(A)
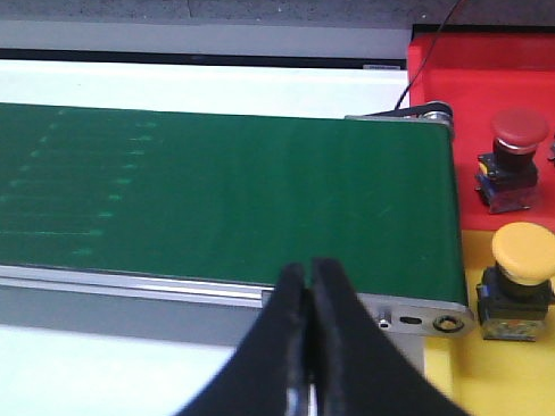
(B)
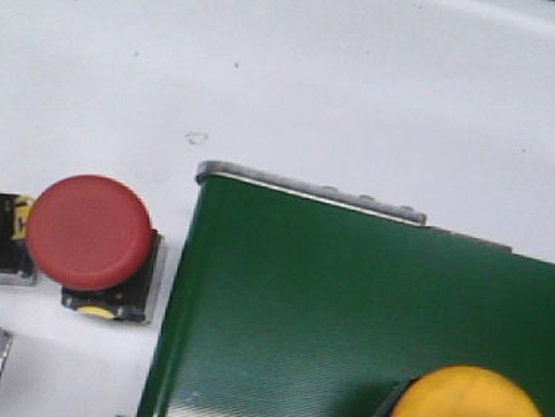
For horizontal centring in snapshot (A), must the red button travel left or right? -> Left.
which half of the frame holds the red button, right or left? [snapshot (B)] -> Left.
